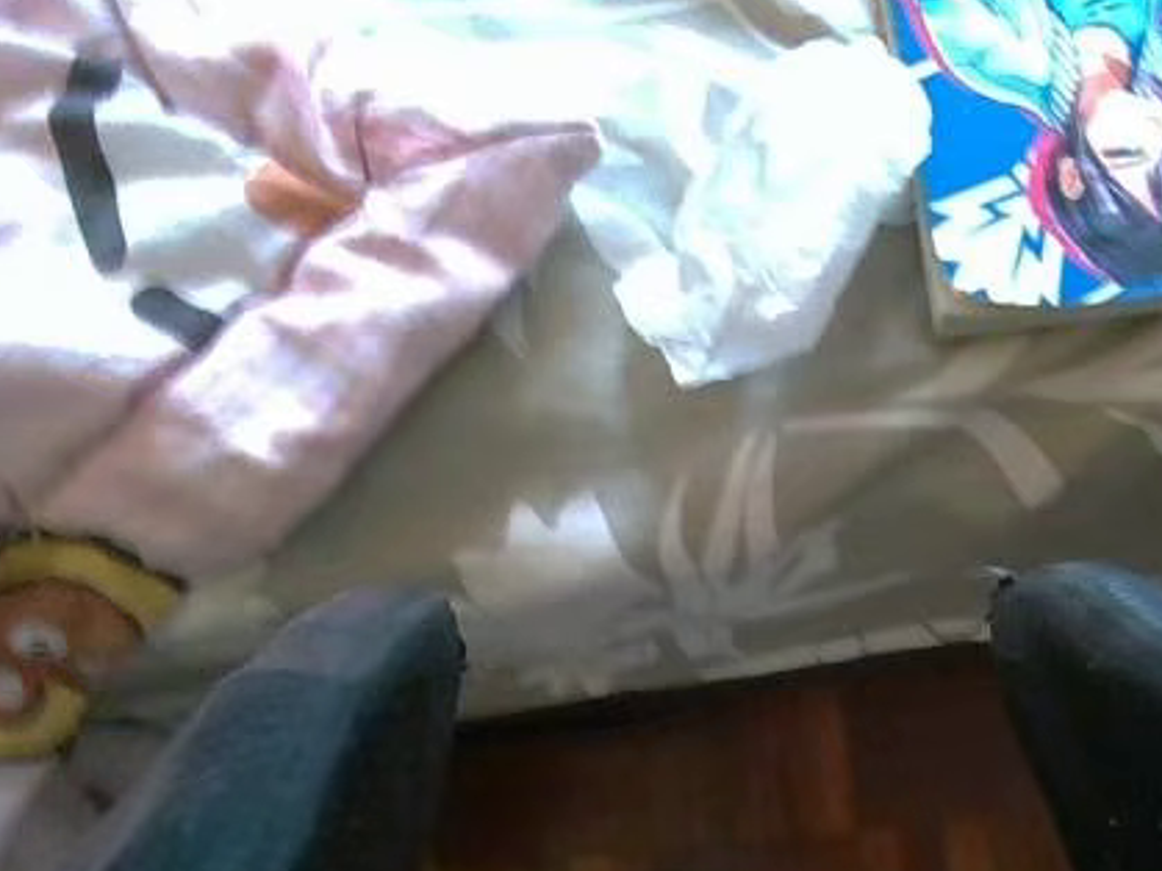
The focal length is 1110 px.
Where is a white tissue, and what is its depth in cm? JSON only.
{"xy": [822, 140], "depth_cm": 26.6}
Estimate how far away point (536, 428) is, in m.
0.290
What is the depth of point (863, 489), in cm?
31.0
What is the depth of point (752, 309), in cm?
27.5
